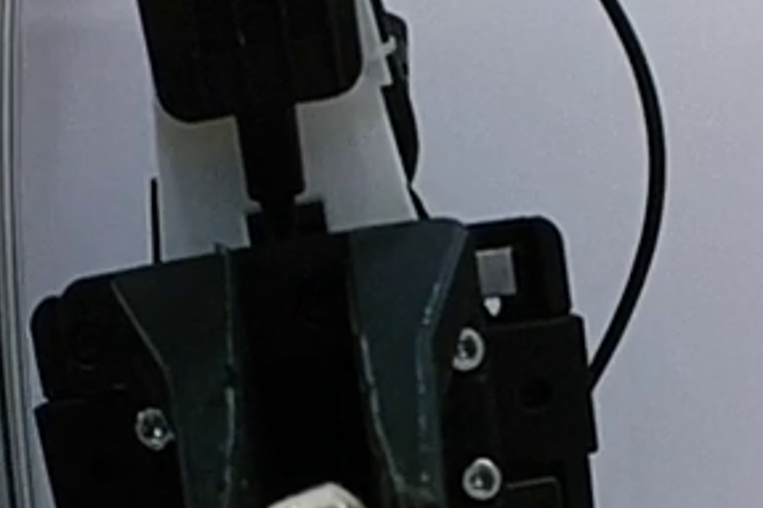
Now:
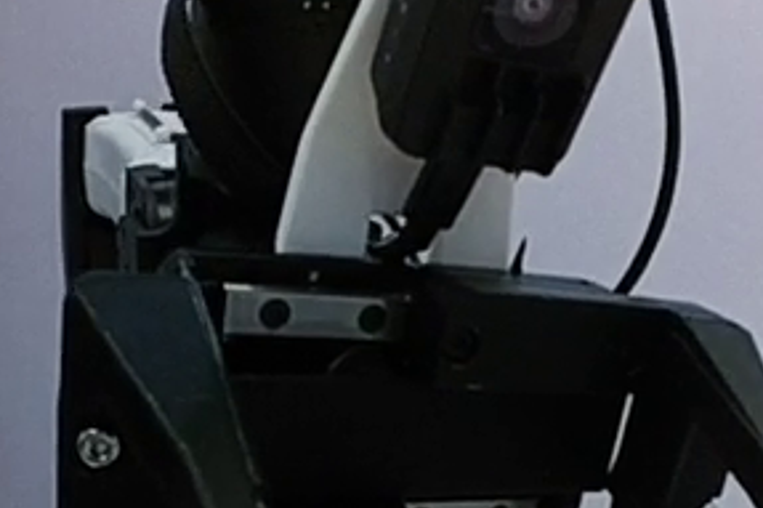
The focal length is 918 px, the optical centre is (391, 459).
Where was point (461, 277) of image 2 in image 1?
moved
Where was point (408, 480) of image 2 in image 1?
moved
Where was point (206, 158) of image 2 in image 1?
moved
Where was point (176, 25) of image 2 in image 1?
moved
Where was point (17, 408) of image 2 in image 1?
hidden
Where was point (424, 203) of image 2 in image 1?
moved
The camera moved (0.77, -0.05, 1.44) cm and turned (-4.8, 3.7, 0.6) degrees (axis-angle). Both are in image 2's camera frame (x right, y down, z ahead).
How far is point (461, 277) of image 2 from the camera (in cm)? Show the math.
Same point in image 1: it moved, so can't triangulate
Estimated depth ≈ 18.3 cm
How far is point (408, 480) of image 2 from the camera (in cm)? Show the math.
Same point in image 1: it moved, so can't triangulate
Estimated depth ≈ 19.2 cm
